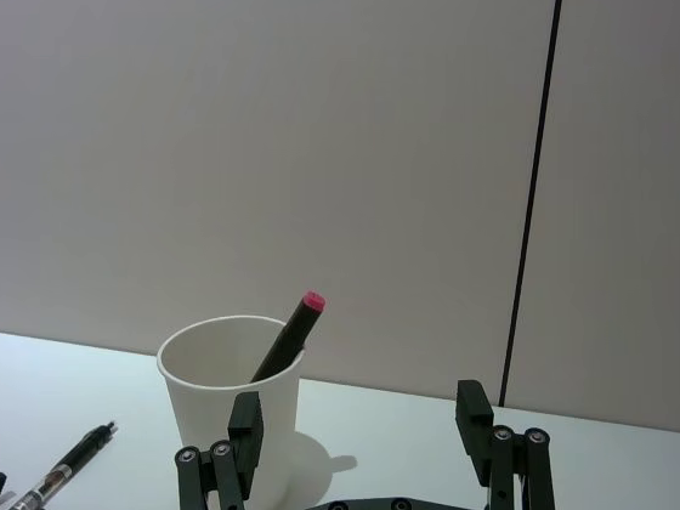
Of the spot at (63, 62) and the spot at (664, 120), the more remote from the camera is the spot at (63, 62).
The estimated depth of the spot at (573, 417) from the camera is 16.4 in.
The z-distance from the camera to the spot at (129, 368) is 18.9 in.
The camera sees the spot at (441, 234) at a depth of 15.4 in.
Along the camera's viewing axis, the spot at (108, 244) is 18.7 in out.
The depth of the spot at (412, 358) is 17.2 in.
